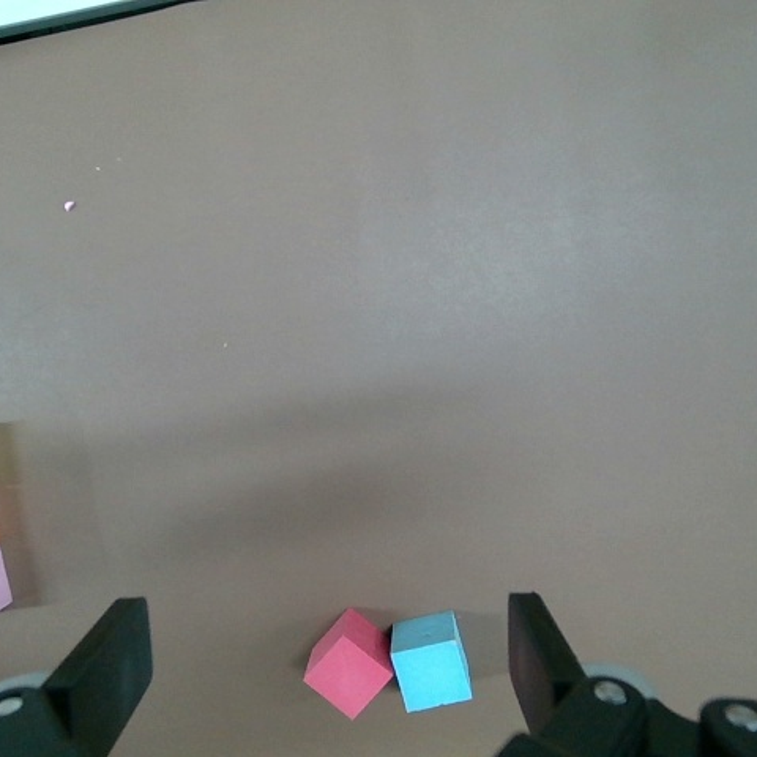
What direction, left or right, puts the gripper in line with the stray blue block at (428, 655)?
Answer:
Right for the stray blue block at (428, 655).
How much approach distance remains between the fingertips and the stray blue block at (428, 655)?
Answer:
36.1 cm or so.
